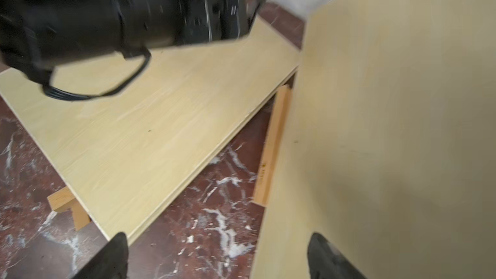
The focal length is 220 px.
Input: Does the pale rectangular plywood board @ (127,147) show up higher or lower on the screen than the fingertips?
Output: higher
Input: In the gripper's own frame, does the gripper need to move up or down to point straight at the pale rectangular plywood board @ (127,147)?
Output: down
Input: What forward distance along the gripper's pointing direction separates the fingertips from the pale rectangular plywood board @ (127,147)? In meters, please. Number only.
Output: 0.196
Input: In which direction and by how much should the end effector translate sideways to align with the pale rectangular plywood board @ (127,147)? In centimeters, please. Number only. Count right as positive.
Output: -12.9
